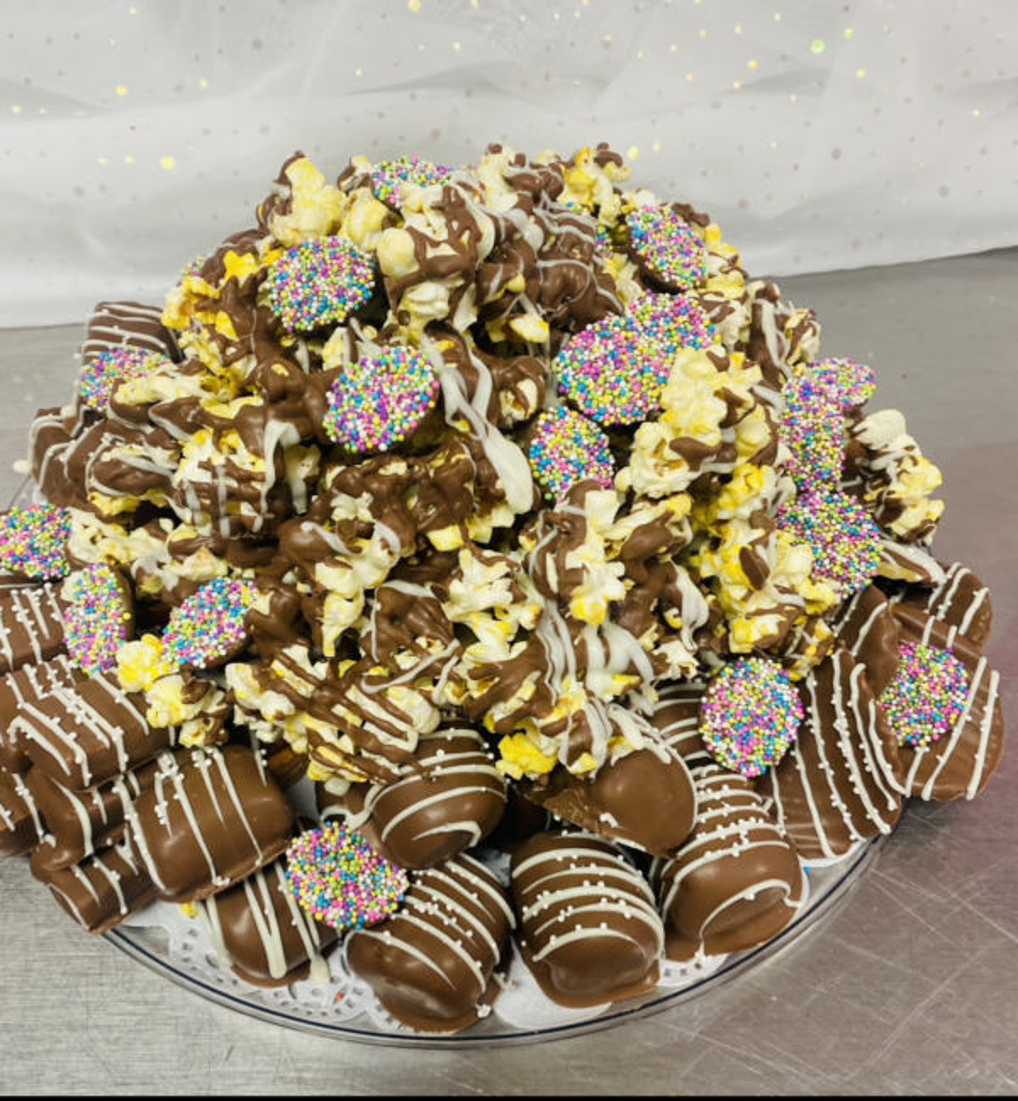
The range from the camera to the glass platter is 490 mm.
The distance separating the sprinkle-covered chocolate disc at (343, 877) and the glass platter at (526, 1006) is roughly 81 mm.
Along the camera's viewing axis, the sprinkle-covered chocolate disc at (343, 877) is 484 mm out.
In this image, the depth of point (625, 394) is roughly 491 mm.
